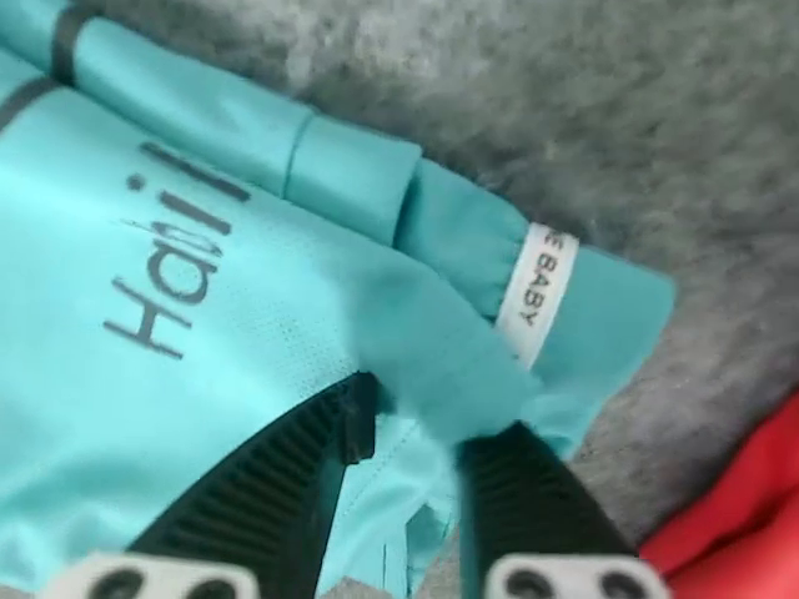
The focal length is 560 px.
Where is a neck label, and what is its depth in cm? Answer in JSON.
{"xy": [534, 293], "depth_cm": 12.3}
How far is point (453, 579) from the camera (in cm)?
21.3
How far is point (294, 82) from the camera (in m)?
0.113
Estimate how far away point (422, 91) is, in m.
0.111
